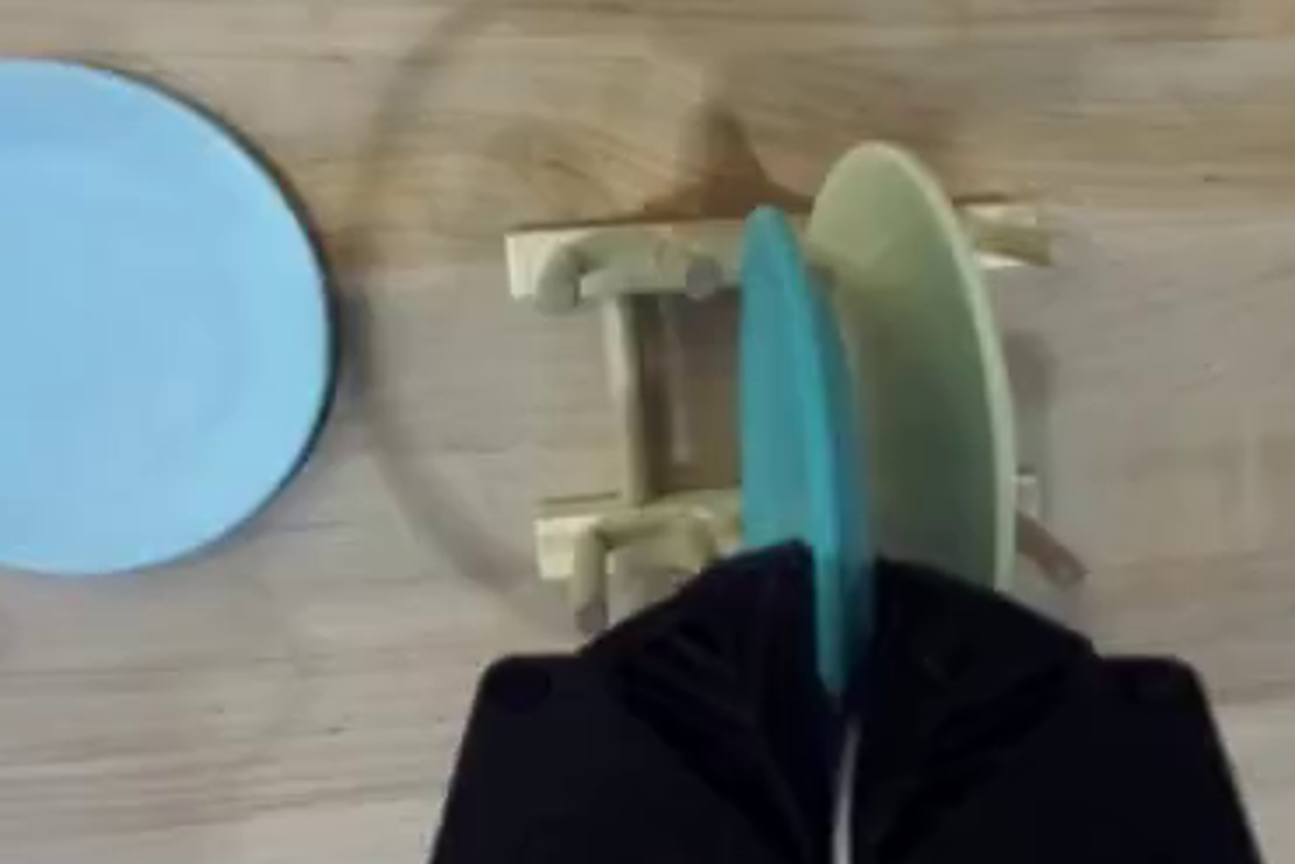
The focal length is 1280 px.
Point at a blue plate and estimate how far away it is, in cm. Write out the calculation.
Position in the image: (54, 313)
Edge pixels: (50, 64), (50, 571)
Apparent size = 571 − 64 = 507 px
Real size ≈ 11.4 cm
Depth = focal length × real size / apparent size = 1280 × 11.4 / 507 = 28.8 cm
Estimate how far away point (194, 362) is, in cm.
29.4
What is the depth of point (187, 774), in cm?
32.1
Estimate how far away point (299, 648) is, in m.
0.319
